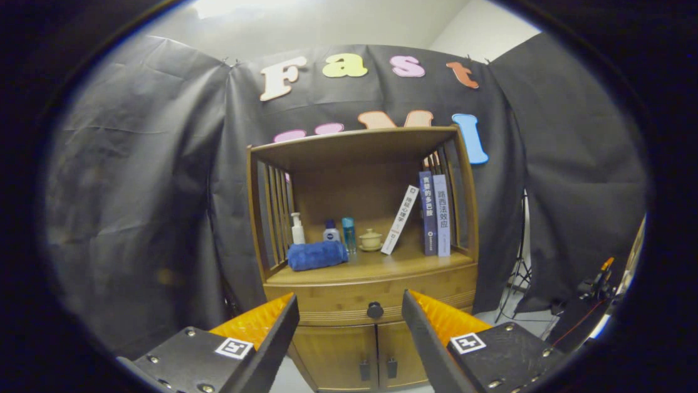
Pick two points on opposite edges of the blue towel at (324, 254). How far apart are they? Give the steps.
Physical size: about 17.3 cm
Edges: (287, 258), (346, 252)
Size in the image = sqrt((346 - 287)^2 + (258 - 252)^2) = 59 px
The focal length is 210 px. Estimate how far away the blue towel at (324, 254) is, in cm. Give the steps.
Distance = focal length * physical size / size in the image = 210 * 17.3 / 59 = 61.6 cm
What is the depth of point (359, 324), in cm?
45.3
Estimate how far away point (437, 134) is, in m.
0.467
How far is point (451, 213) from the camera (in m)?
0.551
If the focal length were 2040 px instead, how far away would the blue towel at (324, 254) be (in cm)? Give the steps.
Distance = focal length * physical size / size in the image = 2040 * 17.3 / 59 = 598.2 cm
